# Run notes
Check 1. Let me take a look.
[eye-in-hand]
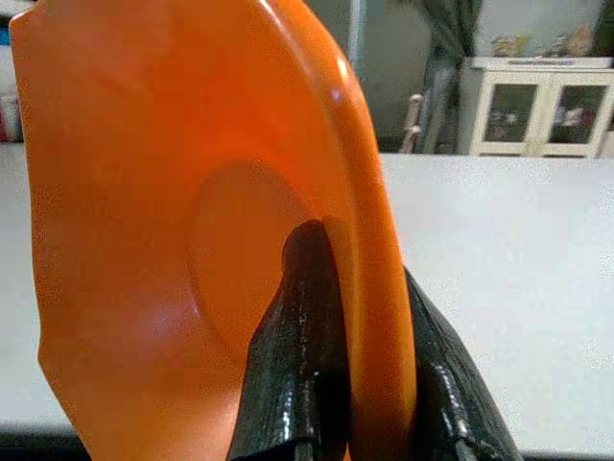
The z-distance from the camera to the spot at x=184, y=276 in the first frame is 16 cm.
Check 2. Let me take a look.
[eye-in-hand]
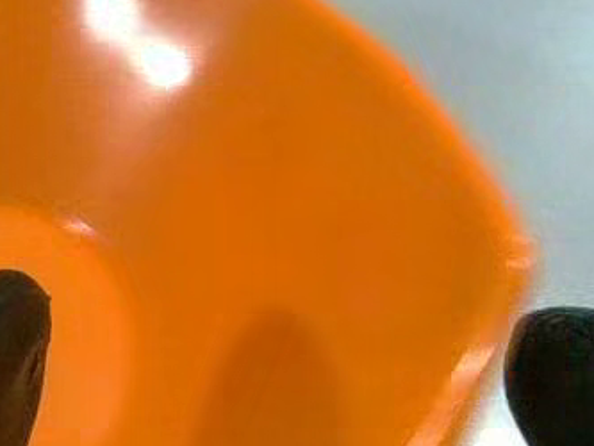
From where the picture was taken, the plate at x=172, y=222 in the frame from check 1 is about 16 cm away.
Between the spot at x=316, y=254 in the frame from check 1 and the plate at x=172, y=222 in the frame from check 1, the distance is 10 cm.
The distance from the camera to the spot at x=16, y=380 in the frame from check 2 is 8 cm.
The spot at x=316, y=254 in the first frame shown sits 8 cm from the camera.
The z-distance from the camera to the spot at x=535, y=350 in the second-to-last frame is 29 cm.
